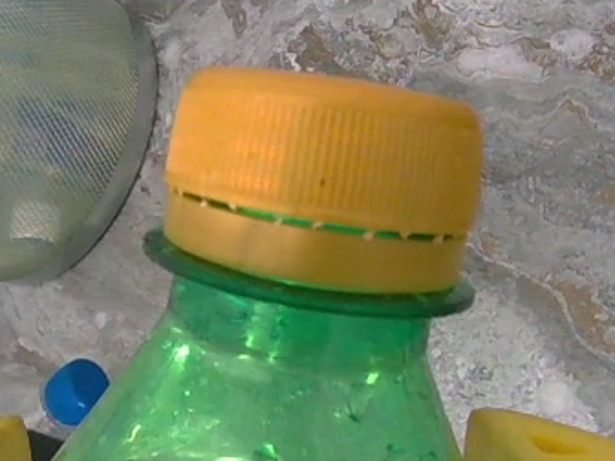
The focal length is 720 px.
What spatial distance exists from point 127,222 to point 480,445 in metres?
0.364

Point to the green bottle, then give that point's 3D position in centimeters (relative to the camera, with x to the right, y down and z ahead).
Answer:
(264, 363), at (-0.4, 1.1, 6.3)

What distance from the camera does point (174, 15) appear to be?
453mm

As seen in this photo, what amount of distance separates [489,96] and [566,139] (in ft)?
0.129

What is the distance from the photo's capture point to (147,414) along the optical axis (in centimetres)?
6.6

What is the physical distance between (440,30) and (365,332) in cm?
28.7

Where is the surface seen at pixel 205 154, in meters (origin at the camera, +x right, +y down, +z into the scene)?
(-0.009, -0.007, 0.060)

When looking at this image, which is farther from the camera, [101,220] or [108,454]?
[101,220]

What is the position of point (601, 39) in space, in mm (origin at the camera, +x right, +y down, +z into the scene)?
(113, -74, 281)

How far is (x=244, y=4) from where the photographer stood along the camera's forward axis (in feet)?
1.355

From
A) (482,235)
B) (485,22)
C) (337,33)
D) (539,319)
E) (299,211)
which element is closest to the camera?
(299,211)

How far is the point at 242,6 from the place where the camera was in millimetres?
414

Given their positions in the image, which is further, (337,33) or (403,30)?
(337,33)

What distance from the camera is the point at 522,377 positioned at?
0.271 m

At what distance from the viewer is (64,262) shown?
44.2cm

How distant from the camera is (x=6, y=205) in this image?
381 mm

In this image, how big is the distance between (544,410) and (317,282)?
0.228 meters

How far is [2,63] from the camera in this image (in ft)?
1.150
